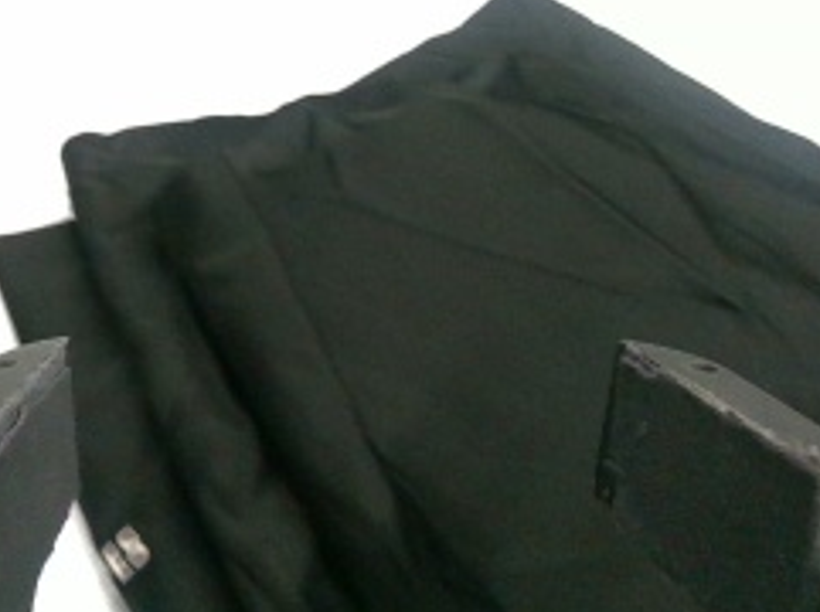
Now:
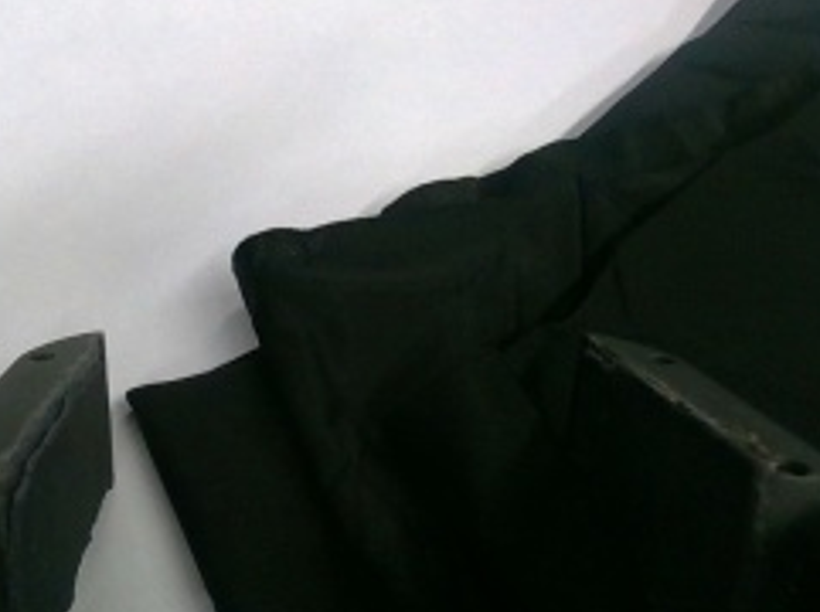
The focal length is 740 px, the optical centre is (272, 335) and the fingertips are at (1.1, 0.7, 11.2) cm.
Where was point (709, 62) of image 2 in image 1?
[443, 49]
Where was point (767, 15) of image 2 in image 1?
[491, 20]
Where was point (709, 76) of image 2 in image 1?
[440, 57]
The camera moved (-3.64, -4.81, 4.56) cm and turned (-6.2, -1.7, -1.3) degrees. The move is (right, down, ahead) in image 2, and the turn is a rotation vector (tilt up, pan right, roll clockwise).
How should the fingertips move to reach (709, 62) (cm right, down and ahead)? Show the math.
In image 1: (443, 49)
Lens distortion: small
Without the rotation = (443, 49) rotated by (6.2, 1.7, 1.3) degrees = (483, -46)
Shift in x = 483 - 709 = -226 px
Pixels from centre = 483 - 272 = 211 px
Depth = (focal length * move right - pixels from centre * move ahead) / shift = (740 * (-3.64) - 211 * 4.56) / (-226) = (-2693.6 - 962.16) / (-226) = -3655.76 / (-226) = 16.2 cm
Right of the camera = (x - centre x) * depth / focal length = (709 - 272) * 16.2 / 740 = 9.6 cm
Down from the camera = (y - centre y) * depth / focal length = (62 - 335) * 16.2 / 740 = -6.0 cm
Offset = (right, down, depth) - fingertips = (9.6, -6.0, 16.2) - (1.1, 0.7, 11.2) = (8.5, -6.7, 5.0) cm
Is that point where the fingertips would close? no
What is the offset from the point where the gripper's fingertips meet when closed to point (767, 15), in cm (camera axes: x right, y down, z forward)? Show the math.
In image 1: (491, 20)
Lens distortion: small
Without the rotation = (491, 20) rotated by (6.2, 1.7, 1.3) degrees = (536, -77)
Shift in x = 536 - 767 = -231 px
Pixels from centre = 536 - 272 = 264 px
Depth = (focal length * move right - pixels from centre * move ahead) / shift = (740 * (-3.64) - 264 * 4.56) / (-231) = (-2693.6 - 1203.84) / (-231) = -3897.44 / (-231) = 16.9 cm
Right of the camera ≈ 11.5 cm
Down from the camera ≈ -7.4 cm
Offset = (right, down, depth) - fingertips = (11.5, -7.4, 16.9) - (1.1, 0.7, 11.2) = (10.4, -8.1, 5.7) cm
Is that point where the fingertips would close? no
